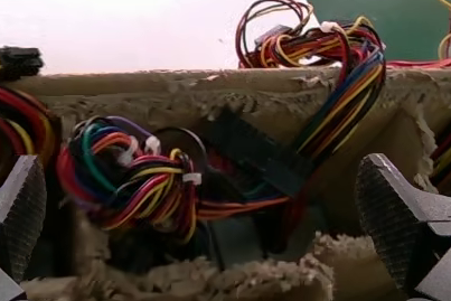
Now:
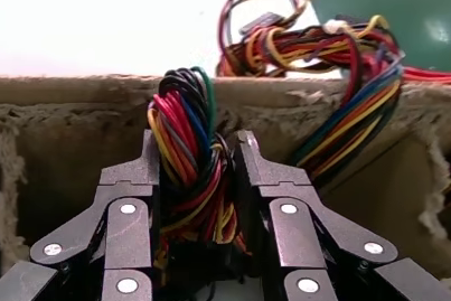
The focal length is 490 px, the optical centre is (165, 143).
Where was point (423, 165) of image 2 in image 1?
[414, 134]
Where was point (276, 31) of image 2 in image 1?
[283, 38]
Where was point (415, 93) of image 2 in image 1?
[398, 75]
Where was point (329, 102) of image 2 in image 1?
[326, 85]
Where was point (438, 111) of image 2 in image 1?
[421, 90]
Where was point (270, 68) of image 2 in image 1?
[279, 68]
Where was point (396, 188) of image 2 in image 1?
[394, 158]
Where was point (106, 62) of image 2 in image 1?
hidden
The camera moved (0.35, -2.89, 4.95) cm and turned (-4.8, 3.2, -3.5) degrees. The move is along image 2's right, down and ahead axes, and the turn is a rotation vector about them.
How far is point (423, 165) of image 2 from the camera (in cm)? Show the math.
In image 1: (414, 134)
Lens distortion: small
Corrected for the turn = (414, 134) rotated by (4.8, -3.2, 3.5) degrees = (383, 108)
Parallax in y = 108 - 165 = -57 px
Pixels from centre = 108 - 143 = -35 px
Depth = (focal length × move down - pixels from centre × move ahead) / parallax = (490 × (-2.89) - (-35) × 4.95) / (-57) = (-1416.1 - (-173.25)) / (-57) = -1242.85 / (-57) = 21.8 cm
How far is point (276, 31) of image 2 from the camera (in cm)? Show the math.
In image 1: (283, 38)
Lens distortion: small
Corrected for the turn = (283, 38) rotated by (4.8, -3.2, 3.5) degrees = (264, 2)
Parallax in y = 2 - 31 = -29 px
Pixels from centre = 2 - 143 = -141 px
Depth = (focal length × move down - pixels from centre × move ahead) / parallax = (490 × (-2.89) - (-141) × 4.95) / (-29) = (-1416.1 - (-697.95)) / (-29) = -718.15 / (-29) = 24.8 cm
